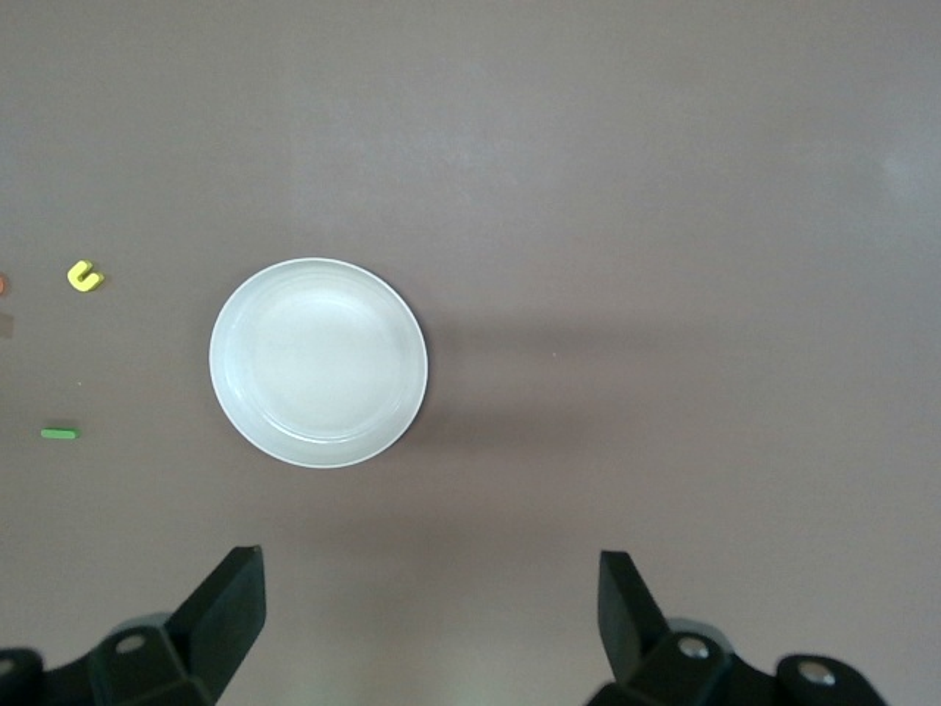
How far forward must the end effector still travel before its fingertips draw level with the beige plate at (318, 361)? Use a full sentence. The gripper's remaining advance to be level with the beige plate is 383 mm.
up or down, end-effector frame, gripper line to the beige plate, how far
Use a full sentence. In the eye-in-hand camera, the up/down gap between the gripper's aim and the beige plate is 10 mm up.
